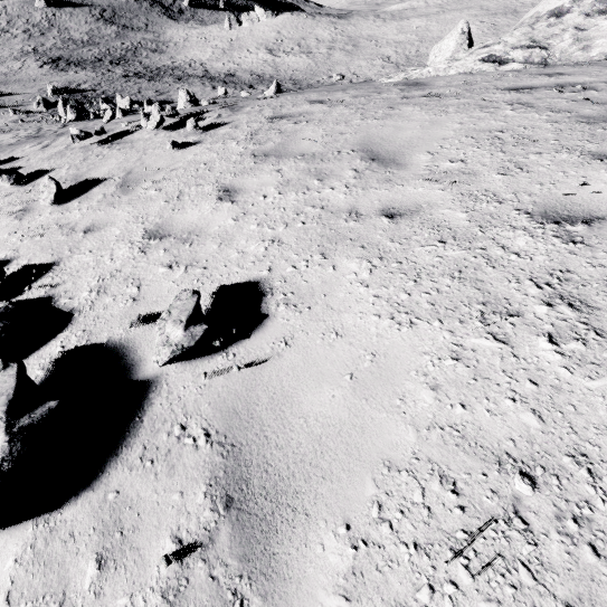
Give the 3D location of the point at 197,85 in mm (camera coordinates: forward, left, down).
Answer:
(44972, 12899, -26294)

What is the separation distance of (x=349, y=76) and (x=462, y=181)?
50.9 m

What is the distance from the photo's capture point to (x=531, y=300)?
7.94 ft

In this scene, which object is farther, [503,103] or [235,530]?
[503,103]

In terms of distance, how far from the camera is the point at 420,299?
2668 millimetres

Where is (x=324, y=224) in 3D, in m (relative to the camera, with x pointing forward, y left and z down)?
(3.74, -0.22, -0.81)

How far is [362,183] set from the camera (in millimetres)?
4193

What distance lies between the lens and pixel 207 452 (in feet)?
6.99

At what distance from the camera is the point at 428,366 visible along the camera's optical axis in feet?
7.31

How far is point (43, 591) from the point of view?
5.82 ft

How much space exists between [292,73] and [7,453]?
58578 millimetres

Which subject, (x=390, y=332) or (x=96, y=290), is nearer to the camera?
(x=390, y=332)

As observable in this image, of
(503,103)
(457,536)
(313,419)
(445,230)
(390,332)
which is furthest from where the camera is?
(503,103)

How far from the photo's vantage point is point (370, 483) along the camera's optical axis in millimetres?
1797

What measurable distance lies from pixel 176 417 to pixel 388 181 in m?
3.28

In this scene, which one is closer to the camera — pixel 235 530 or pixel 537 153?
pixel 235 530

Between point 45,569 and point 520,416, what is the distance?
2.69 metres

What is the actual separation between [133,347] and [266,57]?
2716 inches

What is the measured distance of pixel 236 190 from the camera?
4845 millimetres

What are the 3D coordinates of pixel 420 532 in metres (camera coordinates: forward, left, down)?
(1.59, -0.54, 1.06)

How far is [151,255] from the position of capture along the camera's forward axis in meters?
4.11

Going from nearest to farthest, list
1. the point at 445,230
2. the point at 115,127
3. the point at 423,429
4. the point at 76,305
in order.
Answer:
the point at 423,429
the point at 445,230
the point at 76,305
the point at 115,127

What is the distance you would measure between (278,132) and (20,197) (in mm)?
5225
